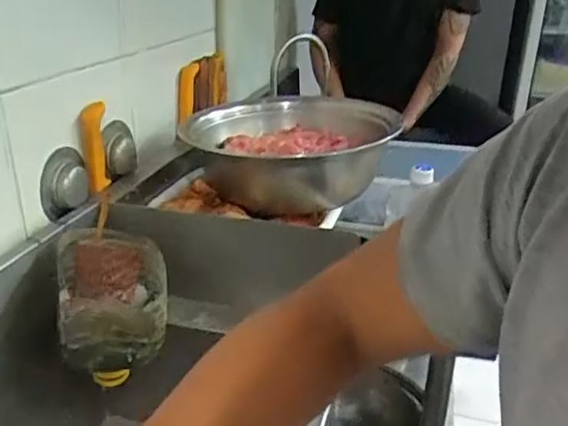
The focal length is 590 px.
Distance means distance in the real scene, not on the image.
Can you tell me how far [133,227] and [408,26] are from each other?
1010 mm

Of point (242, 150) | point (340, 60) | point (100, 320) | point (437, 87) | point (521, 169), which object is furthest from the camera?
point (437, 87)

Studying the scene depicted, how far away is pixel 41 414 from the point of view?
0.81 metres

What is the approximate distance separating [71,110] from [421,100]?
3.186 feet

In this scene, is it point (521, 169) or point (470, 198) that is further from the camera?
point (470, 198)

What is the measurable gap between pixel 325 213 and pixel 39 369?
0.47m

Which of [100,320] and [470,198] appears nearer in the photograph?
[470,198]

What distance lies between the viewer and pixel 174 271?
0.78 meters

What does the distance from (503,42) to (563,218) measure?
183.8cm

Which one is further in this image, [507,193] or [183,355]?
[183,355]

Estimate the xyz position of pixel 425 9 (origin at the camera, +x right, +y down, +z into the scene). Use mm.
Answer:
(367, -528, 1516)

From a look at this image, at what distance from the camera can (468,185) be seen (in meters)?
0.32

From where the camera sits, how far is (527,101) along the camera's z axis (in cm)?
204.4

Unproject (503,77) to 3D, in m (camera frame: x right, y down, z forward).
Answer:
(0.737, -0.456, 1.970)

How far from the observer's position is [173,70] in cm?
109.6

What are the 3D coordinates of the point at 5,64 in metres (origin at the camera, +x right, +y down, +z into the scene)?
(-0.418, -0.223, 0.879)

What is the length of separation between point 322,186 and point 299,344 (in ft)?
1.79

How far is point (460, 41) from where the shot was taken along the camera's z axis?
1571 mm

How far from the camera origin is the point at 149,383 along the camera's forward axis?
35.76 inches

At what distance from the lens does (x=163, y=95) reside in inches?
43.41

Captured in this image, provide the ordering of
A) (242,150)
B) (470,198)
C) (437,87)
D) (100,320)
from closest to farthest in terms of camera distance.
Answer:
(470,198) → (100,320) → (242,150) → (437,87)

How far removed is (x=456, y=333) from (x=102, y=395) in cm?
69.0

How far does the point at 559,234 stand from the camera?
0.25 metres
